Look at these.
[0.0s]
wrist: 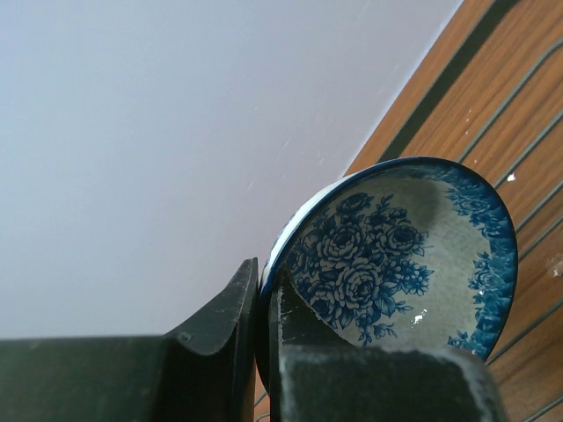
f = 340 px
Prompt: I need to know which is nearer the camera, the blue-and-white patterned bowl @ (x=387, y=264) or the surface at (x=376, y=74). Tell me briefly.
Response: Looks like the blue-and-white patterned bowl @ (x=387, y=264).

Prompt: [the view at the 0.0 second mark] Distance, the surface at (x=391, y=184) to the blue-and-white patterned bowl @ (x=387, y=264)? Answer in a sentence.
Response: It's about 45 mm.

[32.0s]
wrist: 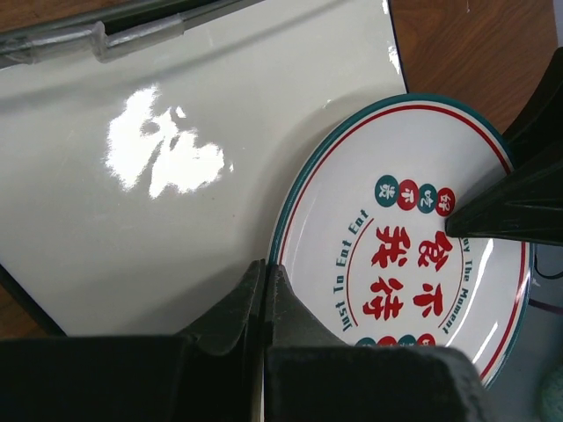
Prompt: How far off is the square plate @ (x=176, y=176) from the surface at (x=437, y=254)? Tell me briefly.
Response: About 167 mm apart.

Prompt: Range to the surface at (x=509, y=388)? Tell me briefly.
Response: About 464 mm.

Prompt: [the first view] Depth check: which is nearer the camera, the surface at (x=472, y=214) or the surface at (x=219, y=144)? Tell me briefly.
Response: Going with the surface at (x=472, y=214).

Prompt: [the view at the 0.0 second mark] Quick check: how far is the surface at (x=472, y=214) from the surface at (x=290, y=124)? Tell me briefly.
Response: approx 287 mm

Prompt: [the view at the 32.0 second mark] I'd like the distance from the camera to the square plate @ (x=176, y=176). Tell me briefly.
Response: About 135 mm.

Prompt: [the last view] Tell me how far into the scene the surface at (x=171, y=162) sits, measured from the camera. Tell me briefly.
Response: Close to 133 mm.

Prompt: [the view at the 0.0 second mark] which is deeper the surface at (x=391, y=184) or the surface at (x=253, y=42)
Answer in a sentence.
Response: The surface at (x=253, y=42) lies farther out.

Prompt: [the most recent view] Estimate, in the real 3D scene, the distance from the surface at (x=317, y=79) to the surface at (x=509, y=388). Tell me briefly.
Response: Roughly 515 mm.

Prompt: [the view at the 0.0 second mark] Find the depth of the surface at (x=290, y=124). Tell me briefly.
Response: Maybe 403 mm.

